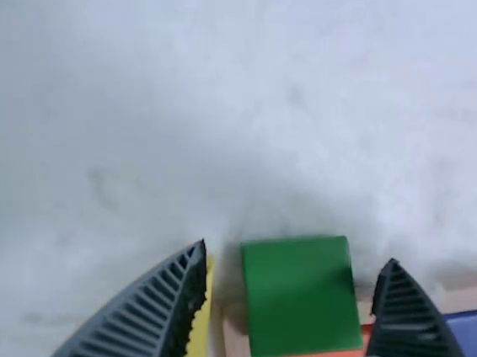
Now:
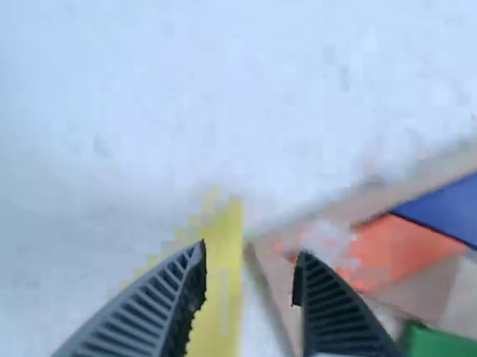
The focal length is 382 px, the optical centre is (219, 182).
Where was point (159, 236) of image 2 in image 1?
hidden
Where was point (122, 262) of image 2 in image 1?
hidden
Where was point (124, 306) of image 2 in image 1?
on the gripper
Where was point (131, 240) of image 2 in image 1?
hidden
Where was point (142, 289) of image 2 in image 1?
on the gripper
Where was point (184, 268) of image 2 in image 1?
on the gripper
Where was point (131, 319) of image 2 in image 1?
on the gripper
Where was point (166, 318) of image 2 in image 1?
on the gripper
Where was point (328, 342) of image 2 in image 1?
on the gripper
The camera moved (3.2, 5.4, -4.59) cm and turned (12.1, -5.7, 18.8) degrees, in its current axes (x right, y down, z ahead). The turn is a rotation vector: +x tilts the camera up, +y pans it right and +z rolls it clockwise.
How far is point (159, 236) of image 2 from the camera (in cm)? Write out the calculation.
In image 1: hidden, so can't triangulate
Depth ≈ 16.3 cm
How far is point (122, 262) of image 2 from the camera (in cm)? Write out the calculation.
In image 1: hidden, so can't triangulate
Depth ≈ 16.5 cm
